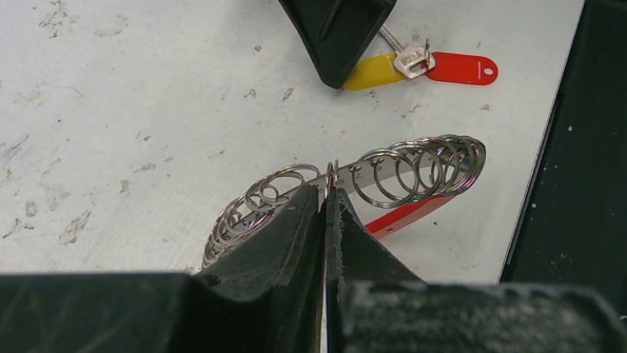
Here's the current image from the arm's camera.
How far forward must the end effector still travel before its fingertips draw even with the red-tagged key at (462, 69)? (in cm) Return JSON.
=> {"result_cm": 14.5}
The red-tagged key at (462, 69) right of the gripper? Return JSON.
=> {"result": true}
